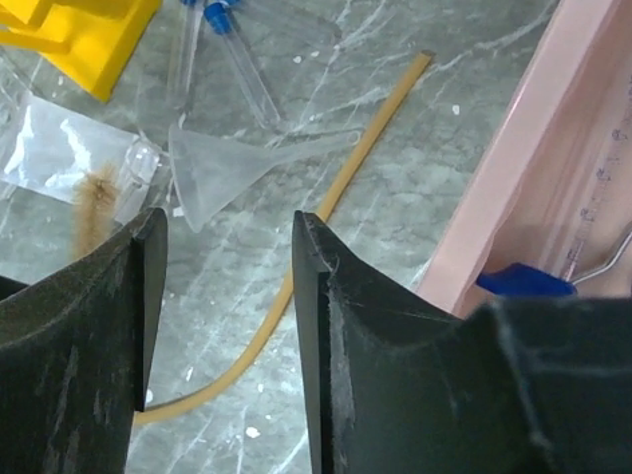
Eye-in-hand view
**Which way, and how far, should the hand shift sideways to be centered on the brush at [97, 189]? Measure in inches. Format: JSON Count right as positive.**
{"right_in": -4}

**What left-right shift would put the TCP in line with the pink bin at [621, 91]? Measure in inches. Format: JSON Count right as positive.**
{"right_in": 7}

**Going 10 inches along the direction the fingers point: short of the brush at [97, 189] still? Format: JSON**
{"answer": false}

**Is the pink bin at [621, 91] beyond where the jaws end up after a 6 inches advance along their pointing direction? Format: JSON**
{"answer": false}

